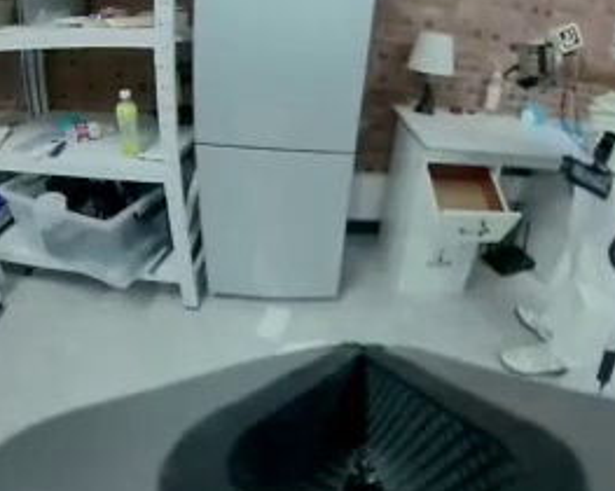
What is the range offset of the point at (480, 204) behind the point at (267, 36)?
0.38 meters

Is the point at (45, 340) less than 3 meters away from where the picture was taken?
Yep

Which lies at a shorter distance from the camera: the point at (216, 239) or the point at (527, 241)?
The point at (216, 239)

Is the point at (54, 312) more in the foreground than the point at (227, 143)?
Nope

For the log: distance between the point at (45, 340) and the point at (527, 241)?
2.41 meters

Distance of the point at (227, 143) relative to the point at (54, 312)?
1.05 meters

